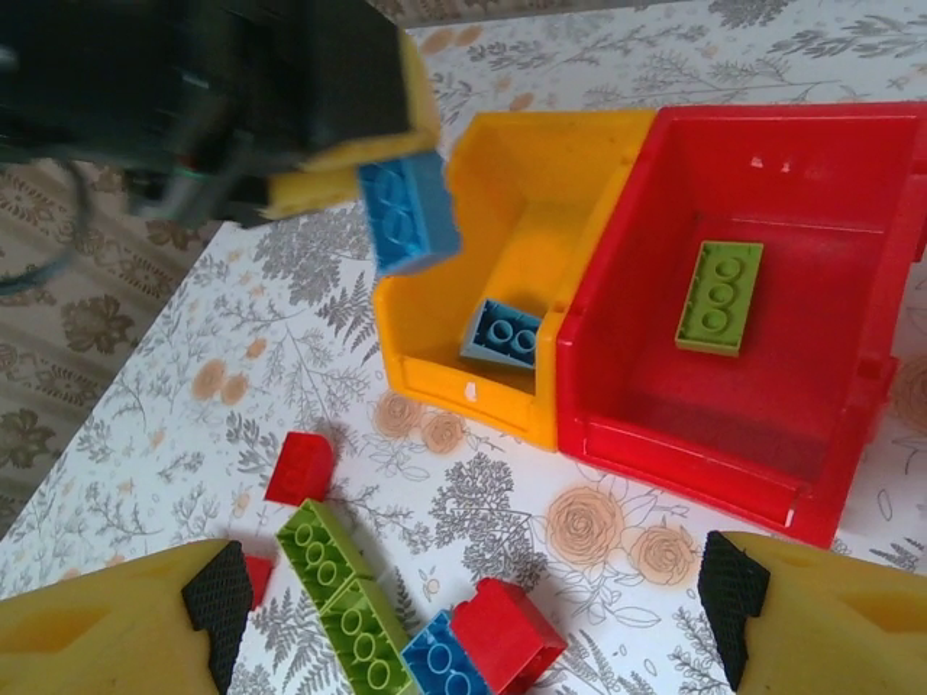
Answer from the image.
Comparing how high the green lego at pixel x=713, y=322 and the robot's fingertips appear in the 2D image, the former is higher.
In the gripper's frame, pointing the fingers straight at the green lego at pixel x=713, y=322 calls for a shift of 129mm right and 41mm down.
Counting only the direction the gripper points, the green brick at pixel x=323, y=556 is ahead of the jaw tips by 178mm.
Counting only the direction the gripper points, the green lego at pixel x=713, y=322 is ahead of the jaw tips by 202mm.
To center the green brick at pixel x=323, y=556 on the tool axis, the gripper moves 84mm left and 179mm down.
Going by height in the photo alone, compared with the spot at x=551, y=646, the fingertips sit higher.
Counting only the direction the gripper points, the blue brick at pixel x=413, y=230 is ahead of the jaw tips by 146mm.
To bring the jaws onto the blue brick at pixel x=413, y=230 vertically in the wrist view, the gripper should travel 20mm up.
